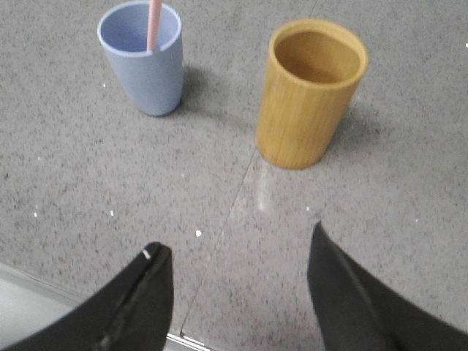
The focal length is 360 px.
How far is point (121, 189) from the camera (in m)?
0.37
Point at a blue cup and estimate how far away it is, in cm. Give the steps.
Position in the image: (150, 76)
Edge pixels: (109, 60), (182, 56)
Apparent size = √((182 - 109)² + (60 - 56)²) = 73 px
Real size ≈ 6.9 cm
Depth = focal length · real size / apparent size = 360 · 6.9 / 73 = 34.0 cm
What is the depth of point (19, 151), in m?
0.39
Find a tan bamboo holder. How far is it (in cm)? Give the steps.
Position in the image: (317, 58)
Edge pixels: (266, 158), (333, 23)
Apparent size = √((333 - 266)² + (158 - 23)²) = 151 px
Real size ≈ 14.5 cm
Depth = focal length · real size / apparent size = 360 · 14.5 / 151 = 34.6 cm
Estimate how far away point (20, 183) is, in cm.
37.5
